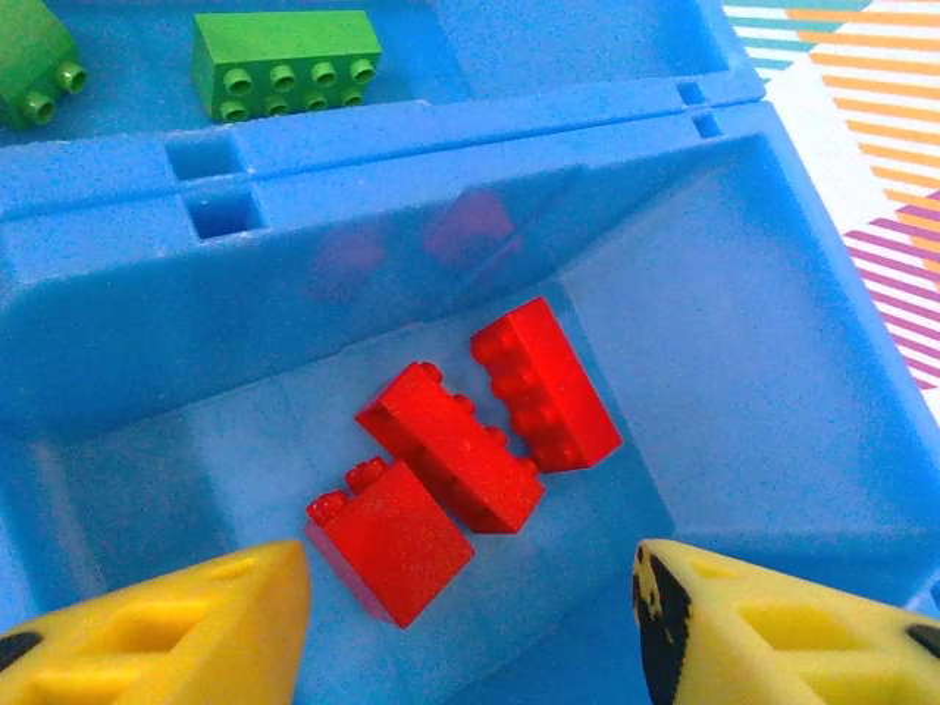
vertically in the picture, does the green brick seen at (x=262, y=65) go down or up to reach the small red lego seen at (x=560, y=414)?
down
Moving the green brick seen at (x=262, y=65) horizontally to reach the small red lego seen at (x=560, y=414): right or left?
right
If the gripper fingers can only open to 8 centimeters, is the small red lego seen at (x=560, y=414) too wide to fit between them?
no
